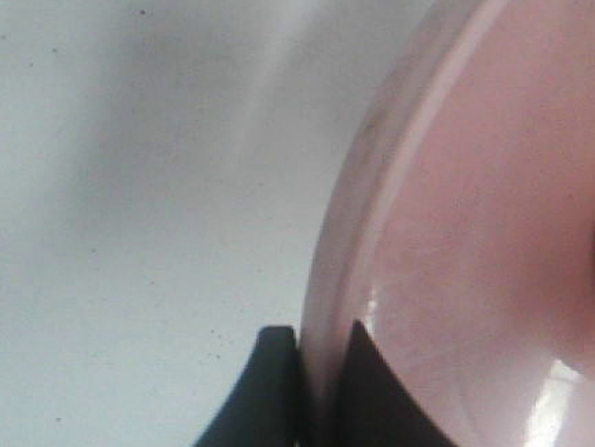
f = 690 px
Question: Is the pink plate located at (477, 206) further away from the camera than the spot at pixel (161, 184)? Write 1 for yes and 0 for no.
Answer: 0

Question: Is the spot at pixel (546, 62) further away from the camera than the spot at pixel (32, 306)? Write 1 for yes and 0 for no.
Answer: 0

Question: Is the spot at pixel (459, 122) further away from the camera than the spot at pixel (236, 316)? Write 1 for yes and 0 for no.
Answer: 0

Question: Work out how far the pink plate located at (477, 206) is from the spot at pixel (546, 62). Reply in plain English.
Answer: My estimate is 2.7cm.

